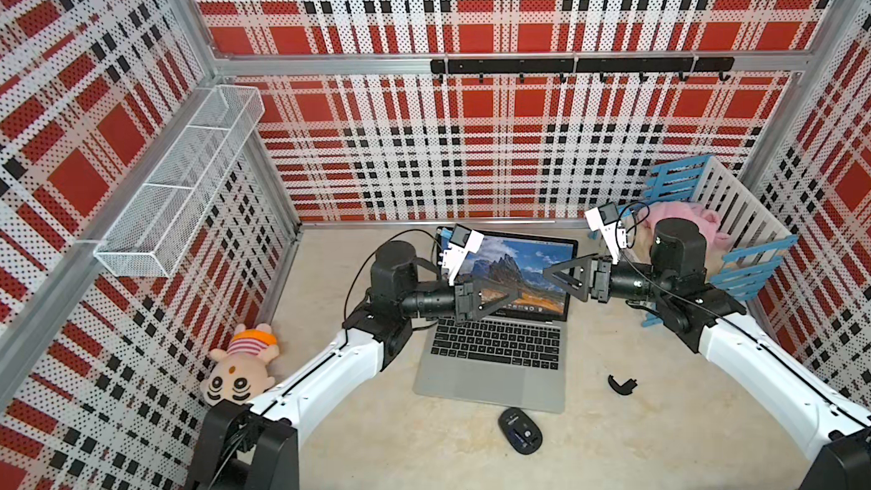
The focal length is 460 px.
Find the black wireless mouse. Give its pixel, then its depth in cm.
(521, 431), 85.2 cm
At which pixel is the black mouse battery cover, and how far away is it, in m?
(626, 388), 0.937 m
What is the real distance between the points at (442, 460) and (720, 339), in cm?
55.1
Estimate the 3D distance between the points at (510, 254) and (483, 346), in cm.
20.8
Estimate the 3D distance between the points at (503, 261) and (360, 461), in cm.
48.0
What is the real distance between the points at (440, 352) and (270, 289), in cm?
50.4
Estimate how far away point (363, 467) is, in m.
0.840
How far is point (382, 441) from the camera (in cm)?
87.5
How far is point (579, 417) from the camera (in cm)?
90.4
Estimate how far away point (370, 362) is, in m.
0.597
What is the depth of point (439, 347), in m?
0.986
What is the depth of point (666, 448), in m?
0.864
